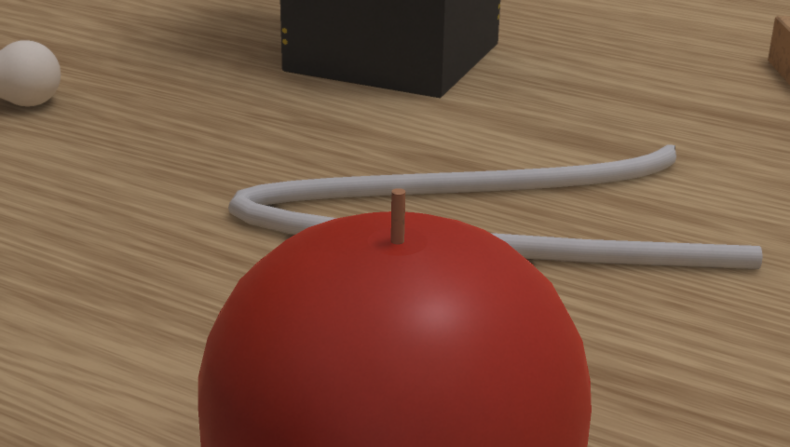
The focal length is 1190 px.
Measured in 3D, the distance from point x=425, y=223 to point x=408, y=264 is 17 millimeters.
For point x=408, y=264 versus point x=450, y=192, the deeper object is point x=450, y=192.
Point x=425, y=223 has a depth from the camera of 228 millimeters.
